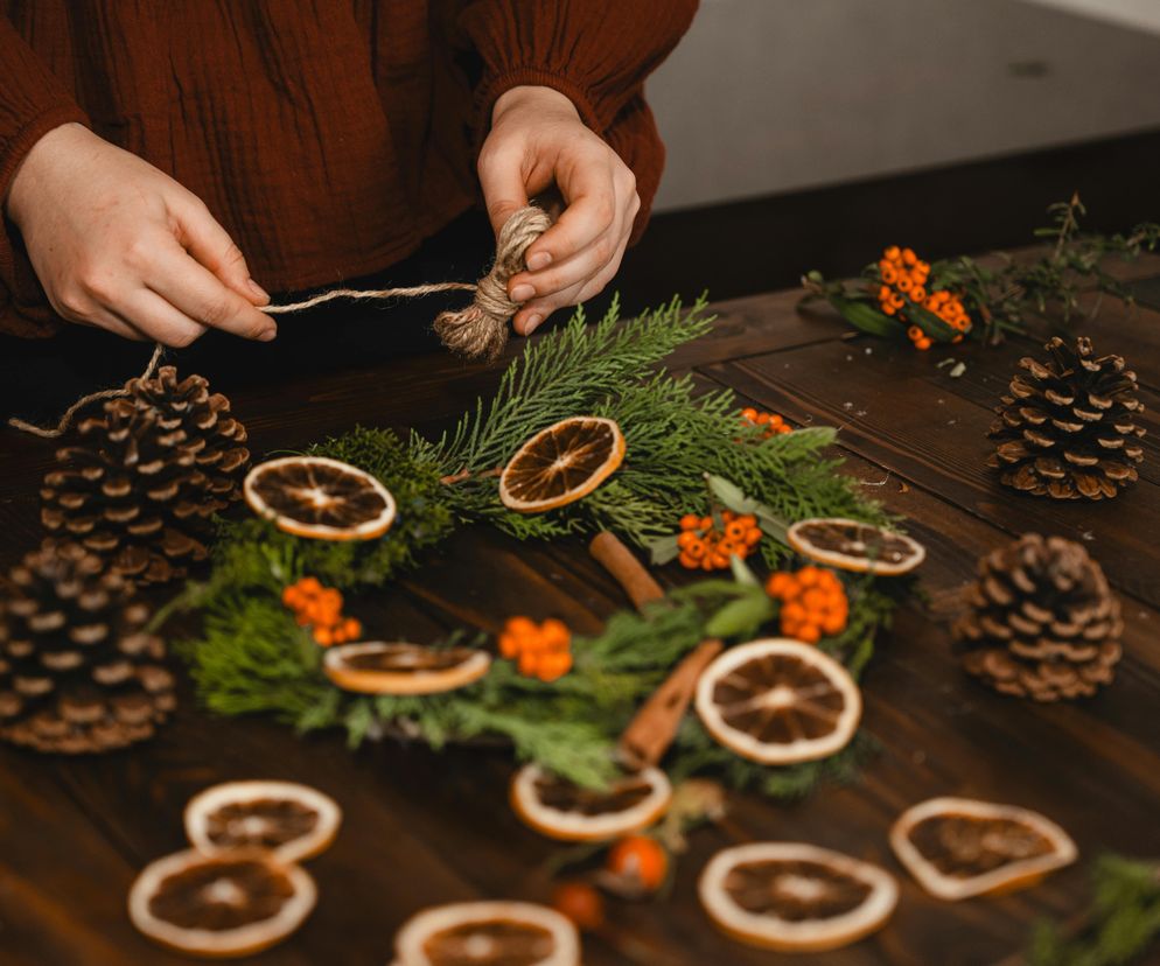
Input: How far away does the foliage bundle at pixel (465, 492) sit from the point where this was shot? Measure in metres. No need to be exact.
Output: Depth: 0.77 m.
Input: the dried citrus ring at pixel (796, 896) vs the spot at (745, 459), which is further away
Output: The spot at (745, 459) is more distant.
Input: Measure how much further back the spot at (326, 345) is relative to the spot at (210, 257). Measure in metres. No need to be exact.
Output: 0.17 m farther.
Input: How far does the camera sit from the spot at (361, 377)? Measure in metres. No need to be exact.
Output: 0.90 m, roughly.
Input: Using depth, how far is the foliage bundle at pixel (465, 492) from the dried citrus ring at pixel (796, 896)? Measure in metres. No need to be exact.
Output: Around 0.26 m.
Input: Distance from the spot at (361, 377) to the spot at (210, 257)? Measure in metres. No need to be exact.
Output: approx 0.12 m
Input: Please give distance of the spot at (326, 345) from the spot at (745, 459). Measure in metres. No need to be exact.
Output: My estimate is 0.29 m.
